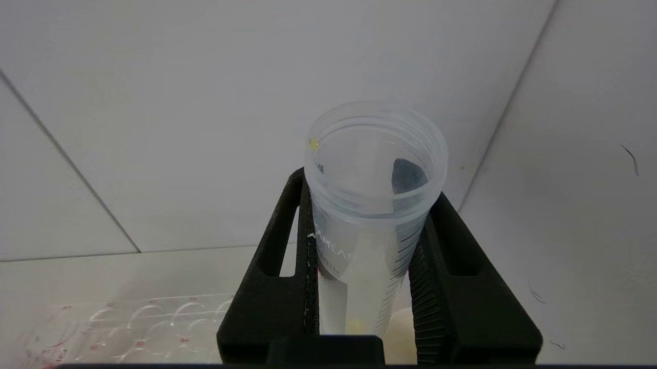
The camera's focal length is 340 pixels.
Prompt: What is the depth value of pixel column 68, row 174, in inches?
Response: That's 12 inches.

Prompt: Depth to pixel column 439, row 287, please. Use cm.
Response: Roughly 11 centimeters.

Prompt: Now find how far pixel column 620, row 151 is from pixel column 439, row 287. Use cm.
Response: 17 centimeters or so.

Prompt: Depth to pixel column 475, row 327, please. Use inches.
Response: Close to 4 inches.

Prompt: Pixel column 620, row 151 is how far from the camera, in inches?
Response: 8 inches from the camera.

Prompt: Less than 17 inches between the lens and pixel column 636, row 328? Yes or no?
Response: Yes

